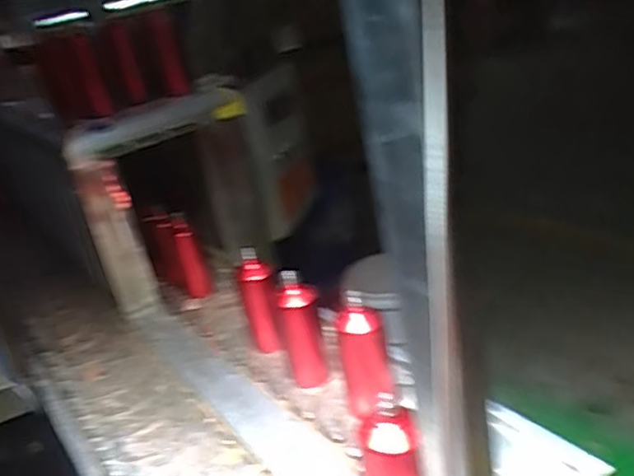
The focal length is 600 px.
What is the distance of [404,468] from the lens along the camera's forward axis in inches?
26.64

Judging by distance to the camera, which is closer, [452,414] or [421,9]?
[421,9]

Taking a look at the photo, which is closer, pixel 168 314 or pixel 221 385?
pixel 221 385

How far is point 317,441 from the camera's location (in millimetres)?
916

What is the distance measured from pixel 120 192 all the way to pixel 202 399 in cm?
67.7

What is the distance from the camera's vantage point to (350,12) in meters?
0.37

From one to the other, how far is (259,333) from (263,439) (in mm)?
253

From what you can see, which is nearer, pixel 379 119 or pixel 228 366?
pixel 379 119

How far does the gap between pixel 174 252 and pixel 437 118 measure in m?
1.18

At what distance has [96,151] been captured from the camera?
1190 mm

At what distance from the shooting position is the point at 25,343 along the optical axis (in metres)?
1.30

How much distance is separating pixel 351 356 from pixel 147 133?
2.033 ft

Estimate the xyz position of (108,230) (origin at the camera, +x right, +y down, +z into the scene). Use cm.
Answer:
(-43.1, -1.6, 124.3)

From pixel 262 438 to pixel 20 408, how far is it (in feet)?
1.96

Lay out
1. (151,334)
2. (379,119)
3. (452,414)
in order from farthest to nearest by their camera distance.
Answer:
(151,334) > (452,414) > (379,119)

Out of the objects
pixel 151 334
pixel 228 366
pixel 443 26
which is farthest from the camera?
pixel 151 334

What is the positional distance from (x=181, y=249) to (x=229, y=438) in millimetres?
464

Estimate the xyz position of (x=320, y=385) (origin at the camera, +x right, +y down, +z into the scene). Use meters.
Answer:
(0.007, 0.260, 1.061)

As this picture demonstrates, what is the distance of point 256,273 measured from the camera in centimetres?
107.3

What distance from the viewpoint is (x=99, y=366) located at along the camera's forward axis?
3.907 ft

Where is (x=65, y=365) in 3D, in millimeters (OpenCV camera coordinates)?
(-504, 255, 1206)

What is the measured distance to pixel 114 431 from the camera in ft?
3.32

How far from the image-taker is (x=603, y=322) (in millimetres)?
1844
